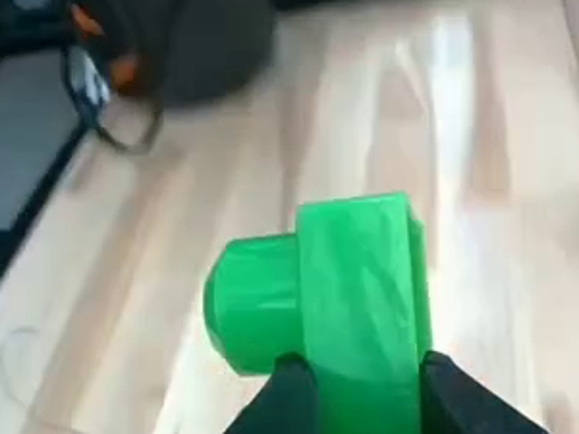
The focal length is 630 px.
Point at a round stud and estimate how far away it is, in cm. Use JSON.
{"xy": [251, 305], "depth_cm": 11.9}
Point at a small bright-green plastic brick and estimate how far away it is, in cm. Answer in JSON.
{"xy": [348, 359], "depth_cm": 10.4}
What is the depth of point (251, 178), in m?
0.422
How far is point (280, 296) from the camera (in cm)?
11.7
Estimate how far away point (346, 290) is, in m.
0.107
